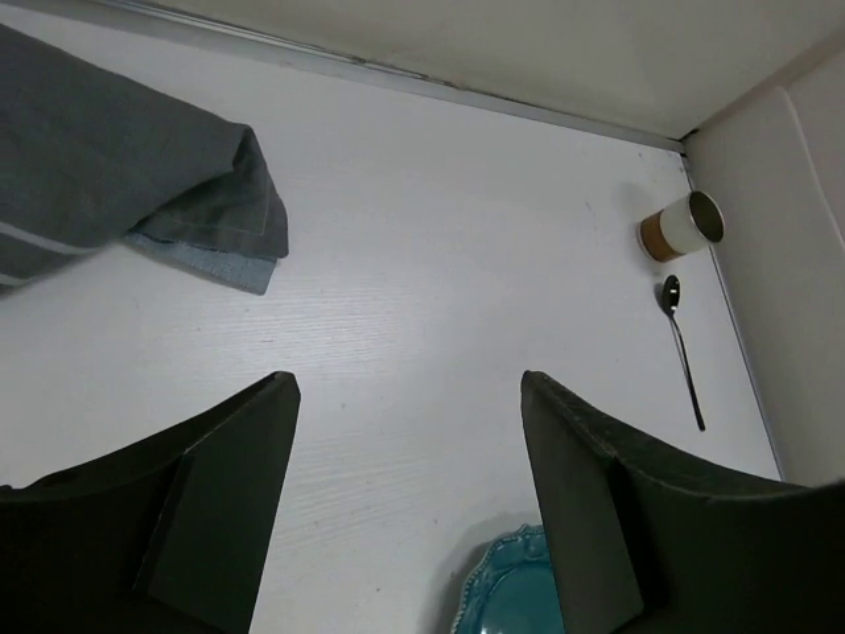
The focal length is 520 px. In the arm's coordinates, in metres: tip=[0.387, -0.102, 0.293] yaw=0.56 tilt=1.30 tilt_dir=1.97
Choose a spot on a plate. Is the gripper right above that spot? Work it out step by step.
Plate: at (508, 597)
Where the gripper would land: (232, 465)
Offset right in the image ≈ 0.246 m
Offset up in the image ≈ -0.102 m
Image right, in the arm's axes = (cos(yaw), sin(yaw)) = (cos(0.56), sin(0.56)) = (0.847, 0.531)
Image up, in the arm's axes = (-sin(yaw), cos(yaw)) = (-0.531, 0.847)
Move = offset right * image right + offset up * image up = 0.246 * (0.847, 0.531) + (-0.102) * (-0.531, 0.847) = (0.263, 0.044) m
Target = tip + move = (0.387, -0.102) + (0.263, 0.044) = (0.650, -0.058) m
Length of the move = sqrt(0.263^2 + 0.044^2) = 0.267 m
Lined up (within 0.02 m)? 0.267 >= 0.02, so no
